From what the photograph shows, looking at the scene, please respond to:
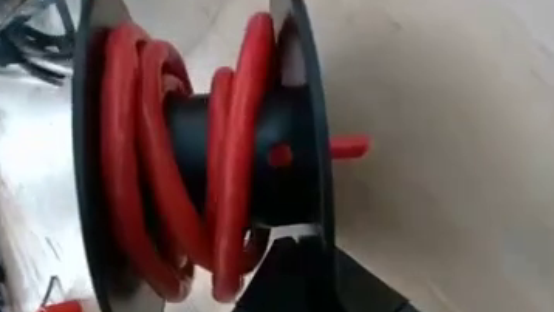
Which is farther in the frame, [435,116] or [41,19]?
[41,19]

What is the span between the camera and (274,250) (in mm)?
96

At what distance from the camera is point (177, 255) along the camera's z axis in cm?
9.5

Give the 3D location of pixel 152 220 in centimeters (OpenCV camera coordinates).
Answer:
(-2.3, 1.2, 9.1)

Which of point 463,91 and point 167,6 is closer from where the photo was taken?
point 463,91

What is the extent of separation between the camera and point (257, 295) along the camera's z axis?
76 mm

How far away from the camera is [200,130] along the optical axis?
0.094m

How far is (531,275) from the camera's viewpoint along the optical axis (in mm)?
101

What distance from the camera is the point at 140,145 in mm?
89

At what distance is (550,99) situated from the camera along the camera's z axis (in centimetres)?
9.9

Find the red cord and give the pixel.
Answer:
[164,161]

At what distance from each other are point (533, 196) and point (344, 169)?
0.043 m

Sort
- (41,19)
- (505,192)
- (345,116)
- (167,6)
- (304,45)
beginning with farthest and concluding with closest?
1. (41,19)
2. (167,6)
3. (345,116)
4. (505,192)
5. (304,45)

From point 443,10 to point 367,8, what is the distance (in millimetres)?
19

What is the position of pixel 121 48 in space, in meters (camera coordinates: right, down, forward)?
(-0.029, -0.020, 0.092)

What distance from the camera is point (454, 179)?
0.110 metres

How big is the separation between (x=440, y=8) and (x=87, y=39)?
74 mm
